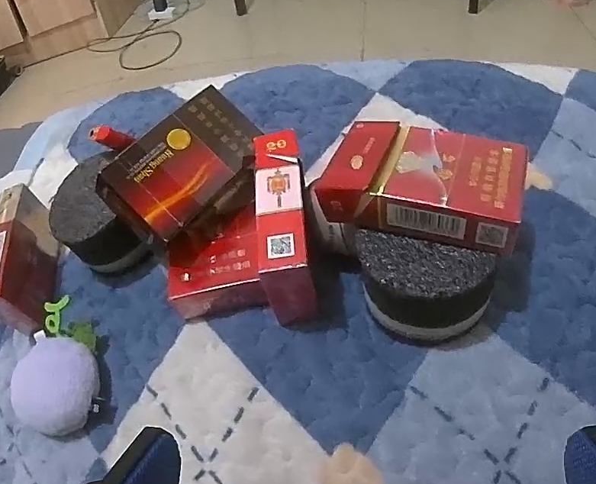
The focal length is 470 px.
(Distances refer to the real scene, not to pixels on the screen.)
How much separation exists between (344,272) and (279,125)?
140 mm

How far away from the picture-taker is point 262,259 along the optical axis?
0.716 feet

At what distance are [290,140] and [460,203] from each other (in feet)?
0.345

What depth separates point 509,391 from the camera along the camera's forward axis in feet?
0.691

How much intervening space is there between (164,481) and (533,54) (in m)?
1.476

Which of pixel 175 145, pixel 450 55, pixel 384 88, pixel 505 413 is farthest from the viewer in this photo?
pixel 450 55

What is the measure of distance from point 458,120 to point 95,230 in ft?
0.836

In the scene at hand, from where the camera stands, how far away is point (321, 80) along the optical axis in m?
0.376

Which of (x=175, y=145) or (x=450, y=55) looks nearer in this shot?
(x=175, y=145)

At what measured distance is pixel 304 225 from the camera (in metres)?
0.229

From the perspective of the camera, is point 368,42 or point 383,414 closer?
point 383,414

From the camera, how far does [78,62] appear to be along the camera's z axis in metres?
1.597

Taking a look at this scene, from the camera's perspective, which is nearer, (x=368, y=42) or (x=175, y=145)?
(x=175, y=145)

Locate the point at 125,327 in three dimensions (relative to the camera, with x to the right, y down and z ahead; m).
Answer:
(-0.108, 0.050, 0.277)

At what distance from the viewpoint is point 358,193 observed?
0.693 ft

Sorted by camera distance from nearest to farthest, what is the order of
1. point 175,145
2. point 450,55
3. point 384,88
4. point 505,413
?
point 505,413
point 175,145
point 384,88
point 450,55

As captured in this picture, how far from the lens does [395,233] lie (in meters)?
0.220

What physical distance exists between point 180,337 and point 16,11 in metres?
1.958

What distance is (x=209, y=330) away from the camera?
263mm

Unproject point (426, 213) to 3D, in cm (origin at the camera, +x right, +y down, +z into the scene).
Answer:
(5.7, -1.3, 20.3)

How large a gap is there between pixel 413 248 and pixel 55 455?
0.239 meters

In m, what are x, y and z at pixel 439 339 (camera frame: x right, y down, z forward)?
(0.072, 0.050, 0.231)

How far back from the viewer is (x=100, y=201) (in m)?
0.270
